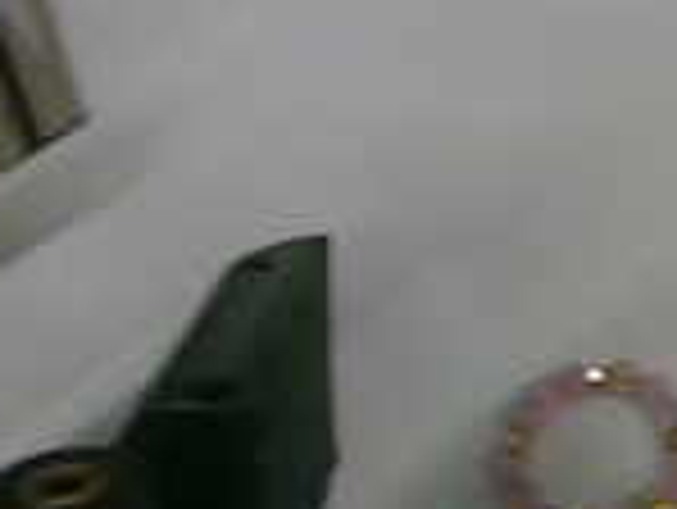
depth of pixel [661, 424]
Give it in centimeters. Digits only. 13.0
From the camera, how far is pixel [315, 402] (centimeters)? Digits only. 9.6
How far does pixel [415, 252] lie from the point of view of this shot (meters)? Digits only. 0.146
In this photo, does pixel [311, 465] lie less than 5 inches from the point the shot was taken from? yes
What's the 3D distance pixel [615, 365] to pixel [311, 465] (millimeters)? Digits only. 60
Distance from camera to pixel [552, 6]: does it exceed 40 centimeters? no
